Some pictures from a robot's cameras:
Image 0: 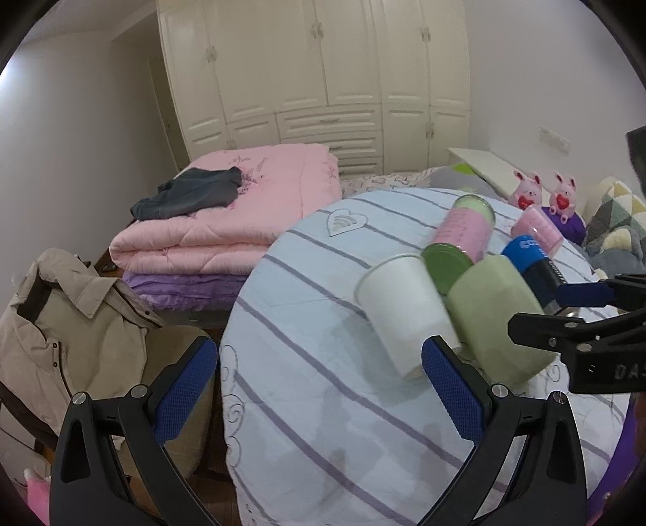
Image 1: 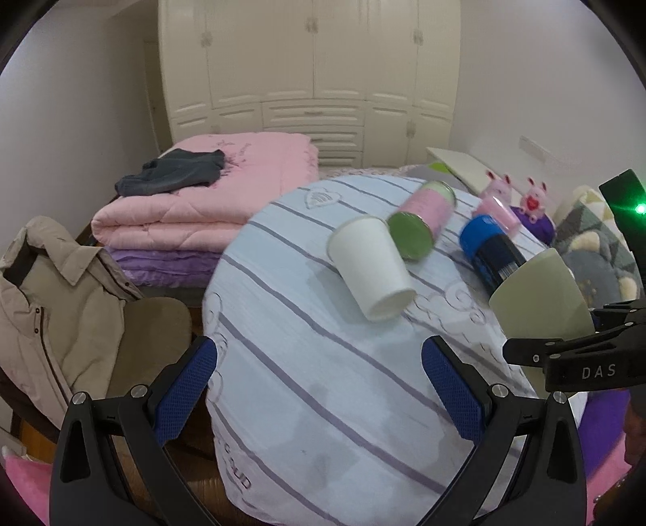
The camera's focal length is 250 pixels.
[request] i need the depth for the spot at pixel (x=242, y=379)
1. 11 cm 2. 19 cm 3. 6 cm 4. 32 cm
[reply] 2
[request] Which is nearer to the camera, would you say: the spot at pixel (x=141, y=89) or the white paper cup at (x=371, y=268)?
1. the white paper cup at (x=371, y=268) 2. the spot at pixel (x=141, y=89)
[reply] 1
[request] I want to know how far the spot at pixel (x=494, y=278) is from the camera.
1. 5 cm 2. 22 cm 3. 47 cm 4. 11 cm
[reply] 2
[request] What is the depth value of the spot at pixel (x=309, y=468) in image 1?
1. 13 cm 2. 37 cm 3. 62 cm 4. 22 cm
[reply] 1
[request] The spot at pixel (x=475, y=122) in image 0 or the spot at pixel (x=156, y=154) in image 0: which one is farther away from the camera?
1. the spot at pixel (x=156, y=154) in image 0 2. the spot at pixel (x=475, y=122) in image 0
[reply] 1
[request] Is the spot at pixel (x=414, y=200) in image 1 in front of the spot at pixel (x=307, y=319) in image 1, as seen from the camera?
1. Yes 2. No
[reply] 2
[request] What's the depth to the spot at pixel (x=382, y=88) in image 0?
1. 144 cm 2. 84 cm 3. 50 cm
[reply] 1
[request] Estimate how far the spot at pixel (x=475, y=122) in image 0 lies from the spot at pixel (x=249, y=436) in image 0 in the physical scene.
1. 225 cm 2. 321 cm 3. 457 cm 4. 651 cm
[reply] 1
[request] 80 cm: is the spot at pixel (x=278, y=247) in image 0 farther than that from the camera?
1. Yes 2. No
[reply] 2
